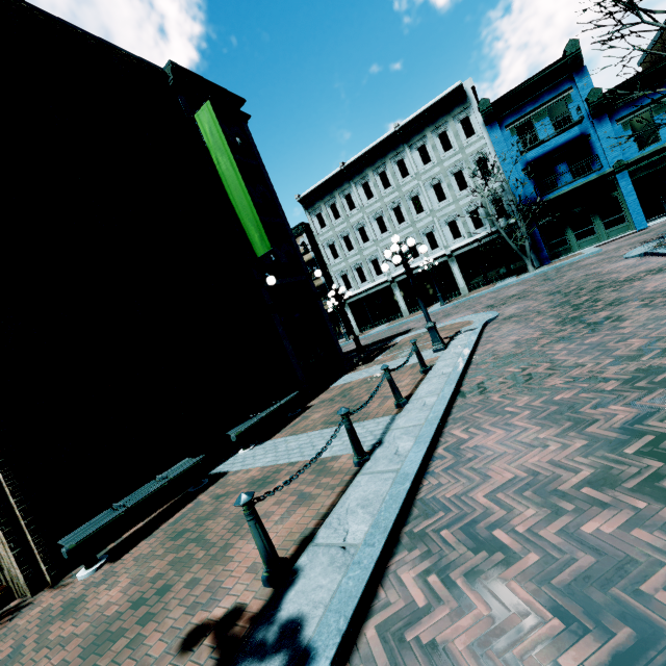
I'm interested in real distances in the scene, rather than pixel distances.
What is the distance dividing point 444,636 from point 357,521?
1420 millimetres

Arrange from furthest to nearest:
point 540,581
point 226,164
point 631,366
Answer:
point 226,164 → point 631,366 → point 540,581

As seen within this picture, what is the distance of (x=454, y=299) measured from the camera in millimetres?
25531

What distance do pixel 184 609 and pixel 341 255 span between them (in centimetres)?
2824

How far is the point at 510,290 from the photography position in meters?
17.8

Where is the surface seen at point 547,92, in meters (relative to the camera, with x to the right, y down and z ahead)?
(13.18, -14.77, 20.42)

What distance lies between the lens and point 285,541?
378 centimetres

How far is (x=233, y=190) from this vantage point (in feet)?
35.7

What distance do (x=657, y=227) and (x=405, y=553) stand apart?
24.6 meters

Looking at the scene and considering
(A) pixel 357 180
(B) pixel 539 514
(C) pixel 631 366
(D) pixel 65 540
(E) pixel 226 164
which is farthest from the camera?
(A) pixel 357 180

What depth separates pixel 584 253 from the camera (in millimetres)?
19656

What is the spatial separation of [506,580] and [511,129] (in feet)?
86.7

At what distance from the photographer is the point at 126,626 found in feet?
11.4

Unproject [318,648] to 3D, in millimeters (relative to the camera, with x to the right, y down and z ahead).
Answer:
(-98, 2195, 2314)

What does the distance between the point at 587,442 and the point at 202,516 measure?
5461 millimetres

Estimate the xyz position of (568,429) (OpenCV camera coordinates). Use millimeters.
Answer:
(2736, 1117, 3865)

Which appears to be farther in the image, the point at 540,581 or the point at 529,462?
the point at 529,462

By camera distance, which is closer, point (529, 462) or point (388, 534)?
point (388, 534)

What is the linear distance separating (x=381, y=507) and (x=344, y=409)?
1500mm

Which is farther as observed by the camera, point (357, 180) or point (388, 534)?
point (357, 180)

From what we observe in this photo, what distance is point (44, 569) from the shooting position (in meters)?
5.20

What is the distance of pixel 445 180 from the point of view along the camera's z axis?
2444 cm

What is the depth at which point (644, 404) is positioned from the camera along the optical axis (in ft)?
12.3
